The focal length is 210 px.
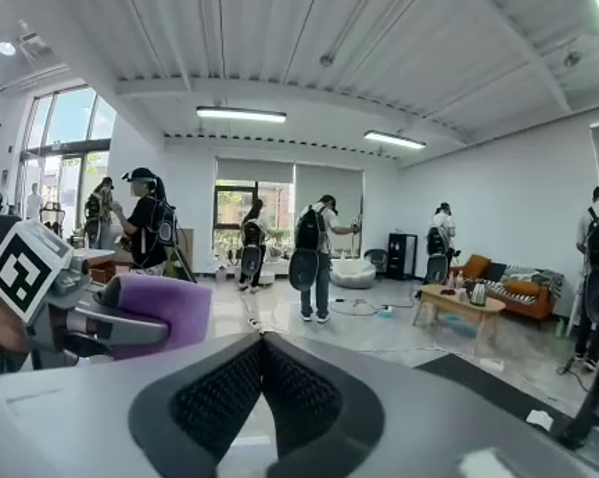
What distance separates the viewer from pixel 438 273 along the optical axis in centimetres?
290.4

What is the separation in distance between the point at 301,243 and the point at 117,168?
14.269 ft

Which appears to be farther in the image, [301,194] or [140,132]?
[301,194]

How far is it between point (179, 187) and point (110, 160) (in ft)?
5.96

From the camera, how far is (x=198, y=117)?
3003 mm

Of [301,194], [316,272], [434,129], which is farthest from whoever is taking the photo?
[301,194]

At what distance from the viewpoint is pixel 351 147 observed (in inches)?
180.33

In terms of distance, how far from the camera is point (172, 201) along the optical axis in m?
3.85

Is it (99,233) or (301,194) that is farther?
(301,194)

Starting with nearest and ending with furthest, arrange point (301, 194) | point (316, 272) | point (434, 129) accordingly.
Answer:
point (316, 272) → point (434, 129) → point (301, 194)

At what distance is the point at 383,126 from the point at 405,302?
3031 millimetres

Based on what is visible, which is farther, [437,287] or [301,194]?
[301,194]

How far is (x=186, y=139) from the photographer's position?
377.6 centimetres

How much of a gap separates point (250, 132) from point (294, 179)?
145.8cm

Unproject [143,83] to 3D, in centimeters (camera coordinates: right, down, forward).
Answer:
(-186.4, -195.1, 177.8)

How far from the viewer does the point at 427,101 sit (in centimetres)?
251.0

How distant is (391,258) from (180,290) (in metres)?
5.32

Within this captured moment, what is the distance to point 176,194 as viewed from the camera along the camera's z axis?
386.5cm

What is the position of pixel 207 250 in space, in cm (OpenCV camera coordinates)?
(-193.7, 24.6, 415.5)

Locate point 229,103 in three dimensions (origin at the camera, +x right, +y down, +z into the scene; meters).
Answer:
(-0.980, -2.022, 2.648)

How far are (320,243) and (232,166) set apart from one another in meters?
3.06

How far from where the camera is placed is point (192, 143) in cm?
382.8

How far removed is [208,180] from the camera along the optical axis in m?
4.05
